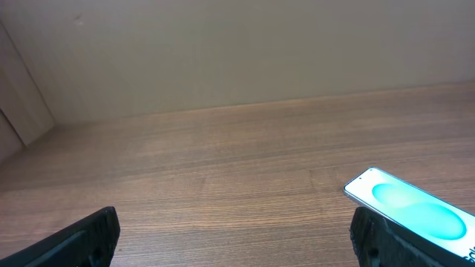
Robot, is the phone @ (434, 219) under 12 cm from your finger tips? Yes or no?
No
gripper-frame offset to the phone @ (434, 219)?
22.0 cm to the right, 12.9 cm down, 12.6 cm forward
